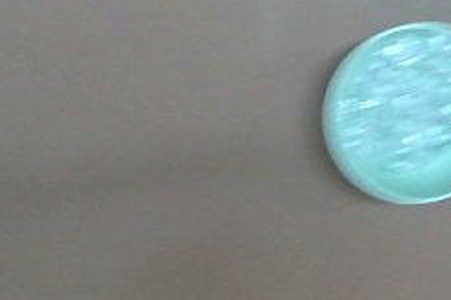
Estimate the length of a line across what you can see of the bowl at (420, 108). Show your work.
Actual size ≈ 13.8 cm
Opposite edges: (419, 22), (419, 204)
Size in the image = 204 - 22 = 182 px
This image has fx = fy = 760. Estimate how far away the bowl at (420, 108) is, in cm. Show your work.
Depth = focal length × actual size / size in the image = 760 × 13.8 / 182 = 57.6 cm
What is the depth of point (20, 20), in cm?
60.9
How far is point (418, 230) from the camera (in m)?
0.636
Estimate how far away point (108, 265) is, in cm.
65.1
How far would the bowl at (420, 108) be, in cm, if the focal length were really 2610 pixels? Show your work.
Depth = focal length × actual size / size in the image = 2610 × 13.8 / 182 = 197.9 cm
